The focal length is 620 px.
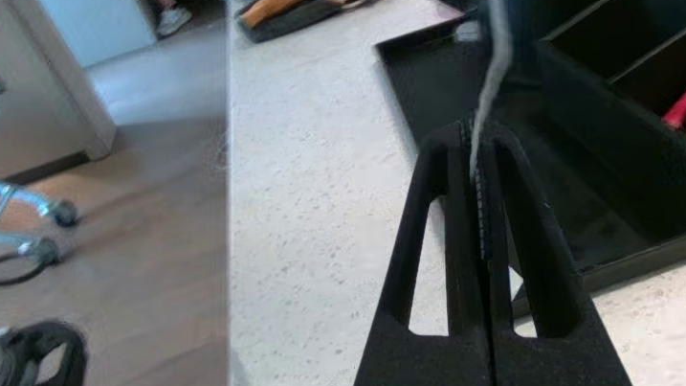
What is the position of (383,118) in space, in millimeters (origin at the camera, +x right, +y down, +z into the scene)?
(37, -63, 521)

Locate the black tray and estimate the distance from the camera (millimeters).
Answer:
[435, 75], 539 millimeters

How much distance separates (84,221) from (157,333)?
0.826m

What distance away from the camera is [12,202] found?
8.514ft

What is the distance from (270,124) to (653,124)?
35.9cm

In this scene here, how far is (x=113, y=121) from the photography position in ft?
9.324

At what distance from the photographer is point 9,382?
45.3 centimetres

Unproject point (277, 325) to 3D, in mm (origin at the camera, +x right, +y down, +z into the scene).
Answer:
(-35, 77, 373)

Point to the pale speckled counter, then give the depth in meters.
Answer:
(321, 180), 0.477 meters

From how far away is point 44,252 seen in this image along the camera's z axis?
2151mm

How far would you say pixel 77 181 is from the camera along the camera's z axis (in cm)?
264.4

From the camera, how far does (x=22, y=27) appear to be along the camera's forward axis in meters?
2.347

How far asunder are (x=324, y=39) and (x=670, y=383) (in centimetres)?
52.9

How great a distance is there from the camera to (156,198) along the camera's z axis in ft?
7.452

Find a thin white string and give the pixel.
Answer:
(500, 47)

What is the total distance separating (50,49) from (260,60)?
2047 mm

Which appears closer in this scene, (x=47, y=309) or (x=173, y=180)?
(x=47, y=309)

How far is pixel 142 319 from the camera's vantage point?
177.4cm

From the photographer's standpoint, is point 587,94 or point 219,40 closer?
point 587,94

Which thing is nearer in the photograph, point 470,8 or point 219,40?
point 470,8
